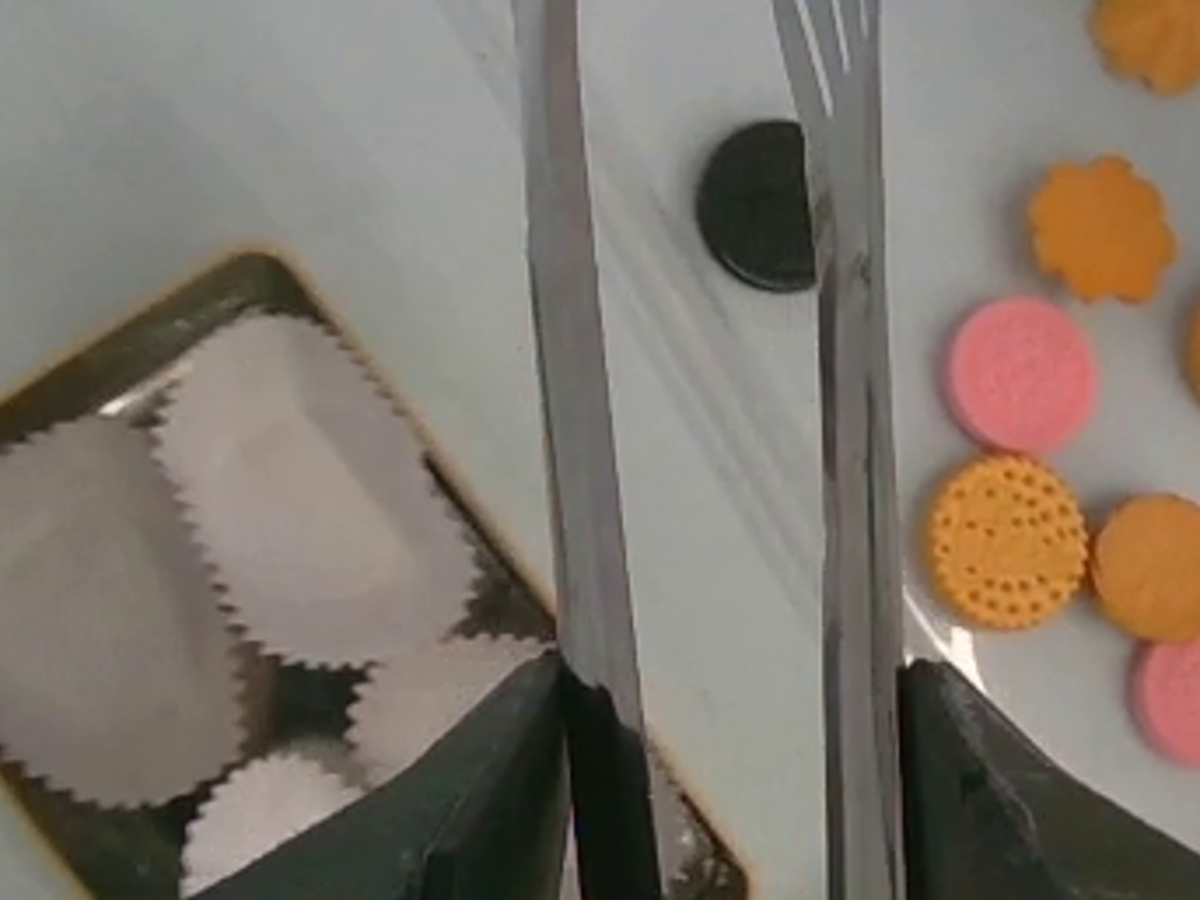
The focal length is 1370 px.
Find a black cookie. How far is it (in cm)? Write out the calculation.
Position in the image: (746, 208)
Edges: (743, 125), (759, 289)
Apparent span = √((759 − 743)² + (289 − 125)²) = 165 px
Actual span ≈ 4.4 cm
Distance from the camera = focal length × actual span / apparent span = 1370 × 4.4 / 165 = 36.5 cm
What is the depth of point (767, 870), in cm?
36.0
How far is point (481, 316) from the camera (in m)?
0.355
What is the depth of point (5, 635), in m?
0.300
